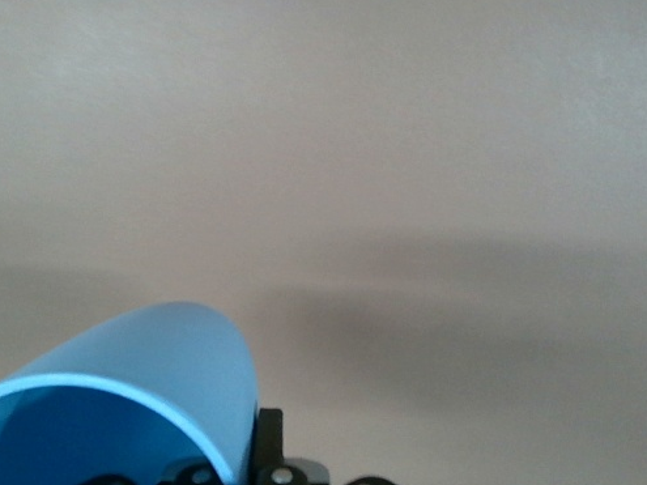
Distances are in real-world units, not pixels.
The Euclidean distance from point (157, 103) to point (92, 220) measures 9.2 cm.
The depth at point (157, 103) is 32.6 cm.
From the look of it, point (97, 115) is 32.6 cm from the camera.
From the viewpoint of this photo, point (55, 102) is 32.3 cm away.
